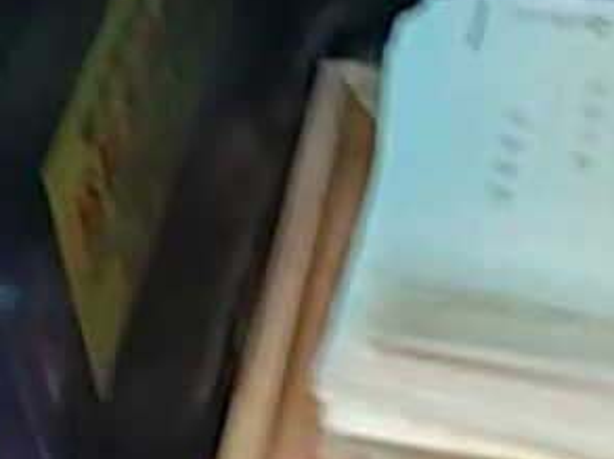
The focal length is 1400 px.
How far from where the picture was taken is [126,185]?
3.435 feet

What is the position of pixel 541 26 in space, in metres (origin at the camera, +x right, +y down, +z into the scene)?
(0.101, -0.087, 0.598)

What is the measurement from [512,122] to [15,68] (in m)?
0.404

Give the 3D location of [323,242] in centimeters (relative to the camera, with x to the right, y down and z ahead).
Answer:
(0.7, 0.5, 61.4)

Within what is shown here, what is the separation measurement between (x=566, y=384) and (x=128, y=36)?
580 millimetres

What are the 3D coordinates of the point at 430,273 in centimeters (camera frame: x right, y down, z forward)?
(4.6, 1.6, 52.3)

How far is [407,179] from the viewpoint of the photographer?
55.4 centimetres

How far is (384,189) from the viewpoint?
553 millimetres

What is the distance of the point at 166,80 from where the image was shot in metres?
1.092

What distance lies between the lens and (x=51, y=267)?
910 mm

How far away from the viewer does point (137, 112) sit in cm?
104.5

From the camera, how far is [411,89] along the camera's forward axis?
23.18 inches

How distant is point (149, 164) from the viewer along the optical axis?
1.087 metres

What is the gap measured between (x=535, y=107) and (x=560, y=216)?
5.8cm

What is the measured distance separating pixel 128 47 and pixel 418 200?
50.3 centimetres

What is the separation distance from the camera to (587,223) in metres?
0.534
